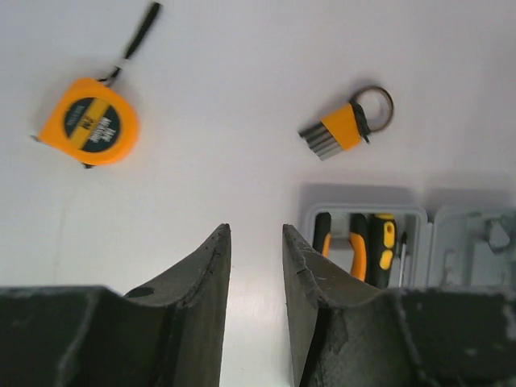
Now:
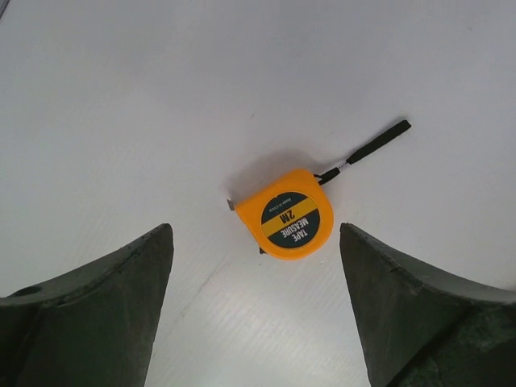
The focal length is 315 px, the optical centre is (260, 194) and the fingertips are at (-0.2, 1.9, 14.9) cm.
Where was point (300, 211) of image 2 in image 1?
[96, 113]
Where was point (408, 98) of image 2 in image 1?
out of view
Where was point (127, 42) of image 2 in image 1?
out of view
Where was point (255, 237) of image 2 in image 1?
[71, 155]
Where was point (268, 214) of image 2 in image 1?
[69, 127]
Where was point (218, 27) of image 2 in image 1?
out of view
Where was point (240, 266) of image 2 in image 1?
[85, 194]
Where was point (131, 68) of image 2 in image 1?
out of view
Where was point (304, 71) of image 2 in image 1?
out of view
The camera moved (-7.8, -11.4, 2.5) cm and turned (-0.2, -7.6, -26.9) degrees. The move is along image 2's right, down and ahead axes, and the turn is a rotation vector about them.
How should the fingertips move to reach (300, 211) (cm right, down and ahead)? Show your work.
In image 1: (96, 113)
Lens distortion: small
With the camera's turn undone = (96, 113) rotated by (0.2, 7.6, 26.9) degrees = (195, 63)
Parallax in y = 63 − 211 = -148 px
Pixels from centre = 63 − 194 = -131 px
Depth = (focal length × move down − pixels from centre × move ahead) ÷ parallax = (315 × (-11.4) − (-131) × 2.5) ÷ (-148) = (-3591 − (-327.5)) ÷ (-148) = -3263.5 ÷ (-148) = 22.1 cm
Right of the camera = (x − centre x) × depth ÷ focal length = (300 − 260) × 22.1 ÷ 315 = 2.8 cm
Down from the camera = (y − centre y) × depth ÷ focal length = (211 − 194) × 22.1 ÷ 315 = 1.2 cm
Offset = (right, down, depth) − fingertips = (2.8, 1.2, 22.1) − (-0.2, 1.9, 14.9) = (3.0, -0.7, 7.2) cm
Between the fingers? no
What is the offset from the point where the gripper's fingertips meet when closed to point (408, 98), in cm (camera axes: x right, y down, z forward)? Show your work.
In image 1: out of view, so can't triangulate
Depth ≈ 22.4 cm
Right of the camera = (x − centre x) × depth ÷ focal length = (408 − 260) × 22.4 ÷ 315 = 10.5 cm
Down from the camera = (y − centre y) × depth ÷ focal length = (98 − 194) × 22.4 ÷ 315 = -6.8 cm
Offset = (right, down, depth) − fingertips = (10.5, -6.8, 22.4) − (-0.2, 1.9, 14.9) = (10.7, -8.7, 7.5) cm
Between the fingers? no
